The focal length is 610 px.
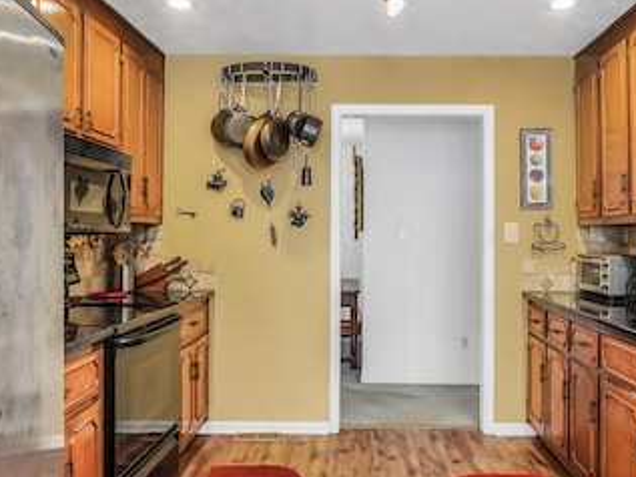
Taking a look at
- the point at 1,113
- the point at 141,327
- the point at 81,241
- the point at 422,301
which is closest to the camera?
the point at 1,113

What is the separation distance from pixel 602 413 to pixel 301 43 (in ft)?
8.56

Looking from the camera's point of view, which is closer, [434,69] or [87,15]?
[87,15]

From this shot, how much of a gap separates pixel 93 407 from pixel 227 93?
2289 mm

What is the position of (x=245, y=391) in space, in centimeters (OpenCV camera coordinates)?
(-45, 99, 396)

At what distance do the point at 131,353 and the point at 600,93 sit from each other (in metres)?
2.85

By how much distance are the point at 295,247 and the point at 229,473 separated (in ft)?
4.62

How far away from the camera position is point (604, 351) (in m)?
2.57

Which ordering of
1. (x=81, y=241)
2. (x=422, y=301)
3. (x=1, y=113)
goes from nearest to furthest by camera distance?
(x=1, y=113) → (x=81, y=241) → (x=422, y=301)

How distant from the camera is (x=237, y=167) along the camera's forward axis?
3.97 meters

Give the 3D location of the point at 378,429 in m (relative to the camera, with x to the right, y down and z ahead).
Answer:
(0.40, 1.26, 3.95)

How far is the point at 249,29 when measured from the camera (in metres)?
3.48

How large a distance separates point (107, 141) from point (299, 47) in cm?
129

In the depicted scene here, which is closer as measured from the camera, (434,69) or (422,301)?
(434,69)

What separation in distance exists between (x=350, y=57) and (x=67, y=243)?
2.00 m

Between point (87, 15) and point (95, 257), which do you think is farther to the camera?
point (95, 257)

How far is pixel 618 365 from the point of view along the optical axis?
7.94 feet

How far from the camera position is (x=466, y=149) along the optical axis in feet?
17.4

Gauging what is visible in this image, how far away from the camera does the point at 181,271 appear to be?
156 inches

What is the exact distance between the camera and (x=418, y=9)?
10.1ft

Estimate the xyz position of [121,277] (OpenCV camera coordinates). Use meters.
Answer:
(-1.15, 0.23, 3.72)

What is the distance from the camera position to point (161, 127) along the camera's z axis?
13.1 feet

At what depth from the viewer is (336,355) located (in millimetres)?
3946
